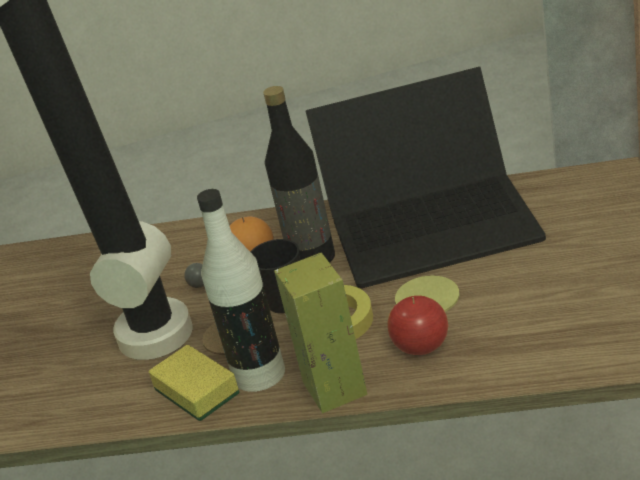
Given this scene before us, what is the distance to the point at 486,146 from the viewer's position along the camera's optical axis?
6.225 ft

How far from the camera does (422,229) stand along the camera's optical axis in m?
1.810

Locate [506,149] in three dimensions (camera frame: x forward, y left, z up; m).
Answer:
(3.435, -0.565, 0.274)

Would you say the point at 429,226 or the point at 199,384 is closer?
the point at 199,384

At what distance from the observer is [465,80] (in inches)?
74.44

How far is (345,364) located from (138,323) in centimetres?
35.5

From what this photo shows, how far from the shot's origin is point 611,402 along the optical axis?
2.468 metres

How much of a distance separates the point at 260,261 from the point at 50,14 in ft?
1.617

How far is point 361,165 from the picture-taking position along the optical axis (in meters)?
1.887

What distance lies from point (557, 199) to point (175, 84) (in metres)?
2.267

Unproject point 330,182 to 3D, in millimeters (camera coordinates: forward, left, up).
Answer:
(1885, -17, 96)

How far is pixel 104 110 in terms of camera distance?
3857 mm

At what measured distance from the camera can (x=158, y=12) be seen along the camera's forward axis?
3.728m

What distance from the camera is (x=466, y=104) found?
1.893 m

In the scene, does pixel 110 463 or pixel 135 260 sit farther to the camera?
pixel 110 463

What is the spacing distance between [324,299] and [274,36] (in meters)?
2.562

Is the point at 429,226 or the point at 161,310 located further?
the point at 429,226

